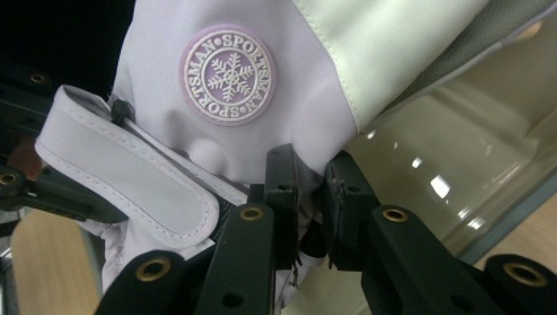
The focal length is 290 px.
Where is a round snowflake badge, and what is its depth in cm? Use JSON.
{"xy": [227, 74], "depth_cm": 8.2}
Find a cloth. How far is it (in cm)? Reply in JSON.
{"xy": [305, 217], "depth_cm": 10.6}
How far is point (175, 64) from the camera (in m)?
0.08
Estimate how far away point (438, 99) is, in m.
0.22
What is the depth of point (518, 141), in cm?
19.1
